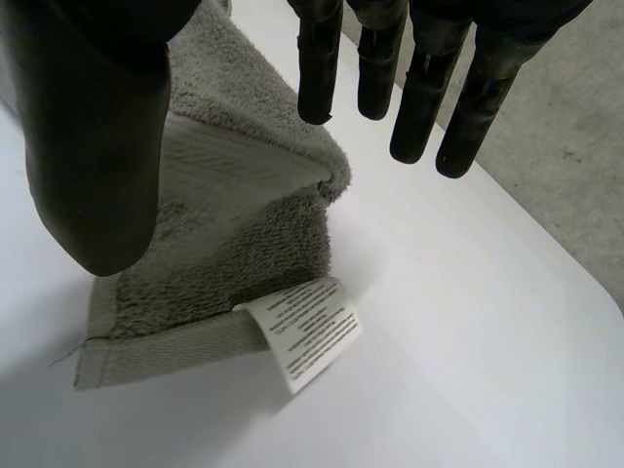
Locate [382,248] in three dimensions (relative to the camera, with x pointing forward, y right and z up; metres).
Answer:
(0.406, 0.078, -0.018)

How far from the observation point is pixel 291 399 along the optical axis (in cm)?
25.5

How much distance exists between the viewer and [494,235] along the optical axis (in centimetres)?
55.0

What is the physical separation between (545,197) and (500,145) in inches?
4.58

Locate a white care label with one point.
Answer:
(304, 332)

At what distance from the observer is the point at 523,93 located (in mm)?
623

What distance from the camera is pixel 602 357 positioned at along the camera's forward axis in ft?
1.63

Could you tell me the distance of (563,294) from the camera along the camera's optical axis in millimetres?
551

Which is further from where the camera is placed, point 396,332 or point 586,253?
point 586,253

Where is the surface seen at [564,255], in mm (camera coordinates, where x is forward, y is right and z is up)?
(634, 425, -42)

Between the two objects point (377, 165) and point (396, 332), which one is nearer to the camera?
point (396, 332)

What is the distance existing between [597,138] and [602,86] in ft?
0.25

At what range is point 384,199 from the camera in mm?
460

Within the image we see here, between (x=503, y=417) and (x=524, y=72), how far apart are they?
53.1 cm

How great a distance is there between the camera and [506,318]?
1.444ft

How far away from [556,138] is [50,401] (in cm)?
72.3

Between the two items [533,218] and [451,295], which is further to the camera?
[533,218]

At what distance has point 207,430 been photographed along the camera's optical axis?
8.69 inches
